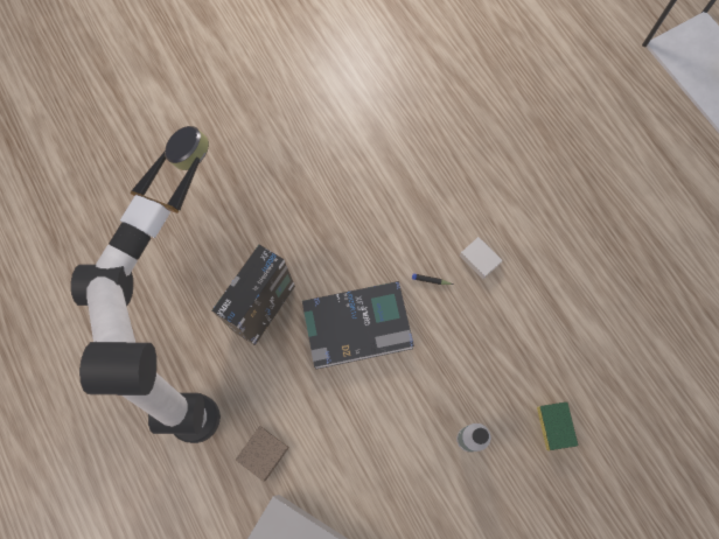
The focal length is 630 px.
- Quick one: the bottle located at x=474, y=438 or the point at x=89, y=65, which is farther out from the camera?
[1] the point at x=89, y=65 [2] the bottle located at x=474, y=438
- 1
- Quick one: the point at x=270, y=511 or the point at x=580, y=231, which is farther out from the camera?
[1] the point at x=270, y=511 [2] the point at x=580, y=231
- 2
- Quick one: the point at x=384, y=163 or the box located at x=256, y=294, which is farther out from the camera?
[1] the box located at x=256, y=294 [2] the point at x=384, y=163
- 2
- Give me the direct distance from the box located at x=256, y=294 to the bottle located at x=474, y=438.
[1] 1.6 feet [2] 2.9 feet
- 1
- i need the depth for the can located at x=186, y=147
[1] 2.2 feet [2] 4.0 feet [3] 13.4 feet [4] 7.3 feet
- 2
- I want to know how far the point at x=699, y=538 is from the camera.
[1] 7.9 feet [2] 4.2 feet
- 2
